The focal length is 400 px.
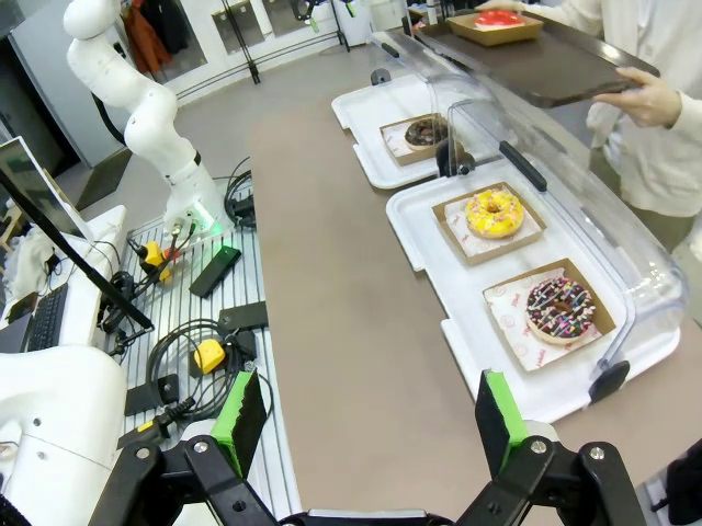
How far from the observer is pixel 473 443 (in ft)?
1.404

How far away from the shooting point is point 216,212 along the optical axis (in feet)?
3.433

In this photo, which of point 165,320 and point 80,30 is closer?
point 80,30

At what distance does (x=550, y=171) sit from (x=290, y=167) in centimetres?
62.8

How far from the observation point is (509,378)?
1.493 feet

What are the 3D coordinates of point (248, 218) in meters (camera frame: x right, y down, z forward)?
(-0.275, -0.143, 1.026)

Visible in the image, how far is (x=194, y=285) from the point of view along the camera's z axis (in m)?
0.915

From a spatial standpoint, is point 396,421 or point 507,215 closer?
point 396,421

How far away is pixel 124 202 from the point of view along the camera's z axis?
113.30 inches

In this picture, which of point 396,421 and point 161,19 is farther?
point 161,19

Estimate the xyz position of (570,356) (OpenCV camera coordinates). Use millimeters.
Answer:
(279, 108, 448)

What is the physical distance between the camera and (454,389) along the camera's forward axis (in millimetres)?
478

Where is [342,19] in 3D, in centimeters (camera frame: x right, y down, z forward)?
(-9.0, -246.8, 333.4)

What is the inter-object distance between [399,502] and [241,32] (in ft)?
13.617

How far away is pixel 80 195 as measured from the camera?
333.6 cm

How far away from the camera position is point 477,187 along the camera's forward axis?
2.207 feet

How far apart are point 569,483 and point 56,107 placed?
15.084 feet

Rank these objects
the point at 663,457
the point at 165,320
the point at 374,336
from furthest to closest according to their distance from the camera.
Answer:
1. the point at 165,320
2. the point at 374,336
3. the point at 663,457

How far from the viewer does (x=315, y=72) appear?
3355 millimetres

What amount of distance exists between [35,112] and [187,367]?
4.669m

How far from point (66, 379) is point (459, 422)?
448mm

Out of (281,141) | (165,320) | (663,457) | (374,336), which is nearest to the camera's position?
(663,457)

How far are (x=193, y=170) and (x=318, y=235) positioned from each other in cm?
47.0
